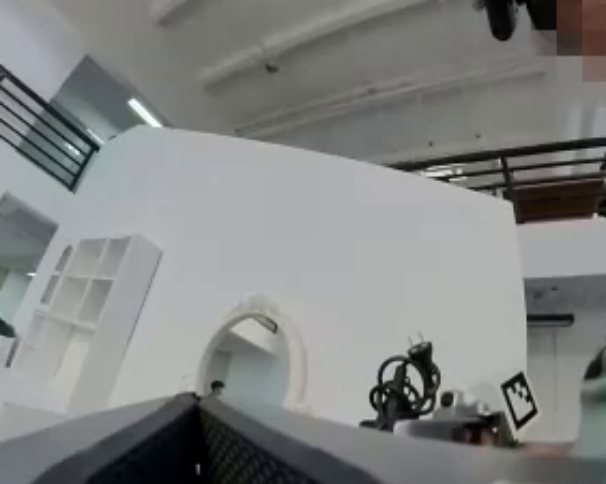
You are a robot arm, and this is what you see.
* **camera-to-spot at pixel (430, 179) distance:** 1.60 metres.
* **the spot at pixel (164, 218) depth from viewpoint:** 2.28 metres.
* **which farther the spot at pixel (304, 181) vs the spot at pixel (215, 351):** The spot at pixel (304, 181).
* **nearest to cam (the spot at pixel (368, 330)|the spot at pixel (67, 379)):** The spot at pixel (368, 330).
